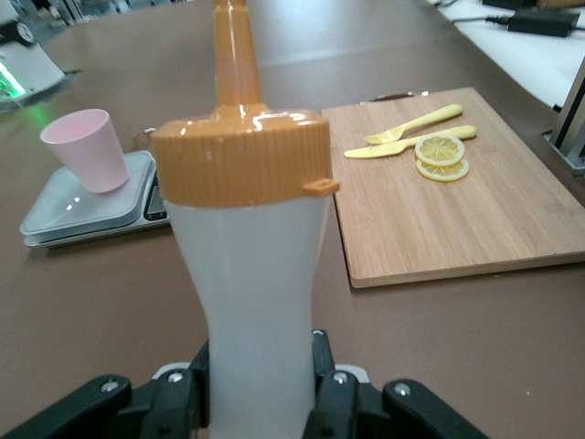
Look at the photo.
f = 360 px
Depth of the spot at (37, 192) from the viewer?
544 millimetres
What distance is there between the spot at (559, 38) and the spot at (432, 48)?
220 millimetres
What's the range from the camera to the spot at (432, 48)?
698 millimetres
How much is the distance from the spot at (489, 299) to the spot at (455, 353)?
63 millimetres
The spot at (559, 38) vs the spot at (489, 299): is the first one nearer the camera? Answer yes or no.
No
Is it the spot at (455, 353) or the spot at (257, 207) that's closer to the camera?
The spot at (257, 207)
